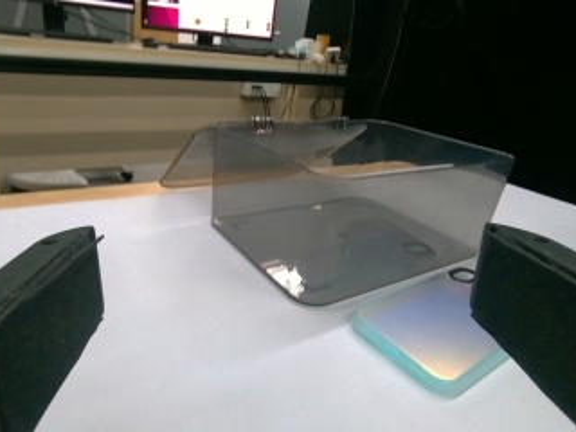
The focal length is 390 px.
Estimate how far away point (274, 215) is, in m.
0.28
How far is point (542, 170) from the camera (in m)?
1.21
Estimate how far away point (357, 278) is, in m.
0.29
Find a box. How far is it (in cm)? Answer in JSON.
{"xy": [350, 204], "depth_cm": 25.0}
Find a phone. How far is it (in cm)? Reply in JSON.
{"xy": [440, 332], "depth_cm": 26.2}
